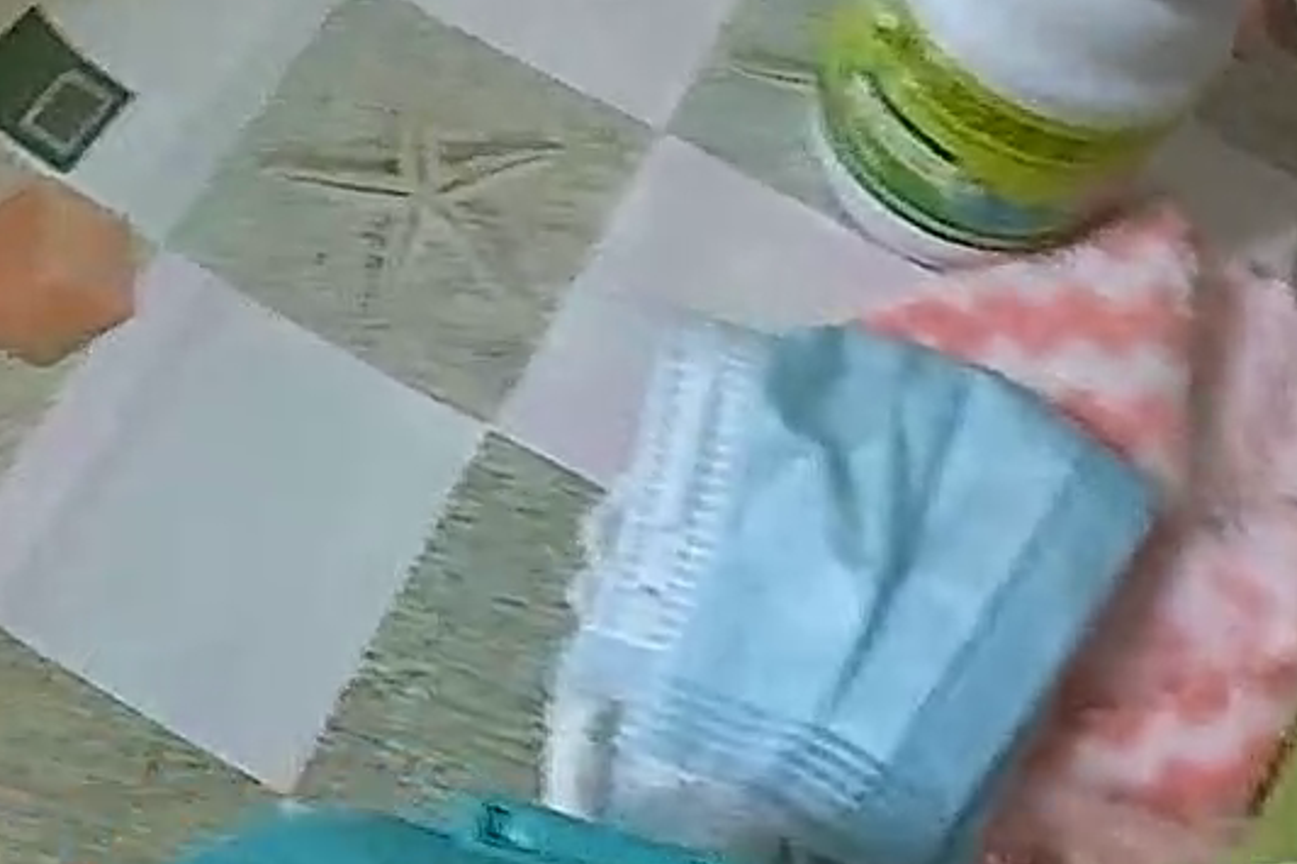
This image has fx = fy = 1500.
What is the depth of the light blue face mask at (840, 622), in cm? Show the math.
True size ≈ 6.9 cm
Edges: (607, 503), (1036, 722)
Size in the image = √((1036 - 607)² + (722 - 503)²) = 482 px
Depth = focal length · true size / size in the image = 1500 · 6.9 / 482 = 21.5 cm
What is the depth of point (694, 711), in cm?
20.0
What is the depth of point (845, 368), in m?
0.22
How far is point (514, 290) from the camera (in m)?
0.25
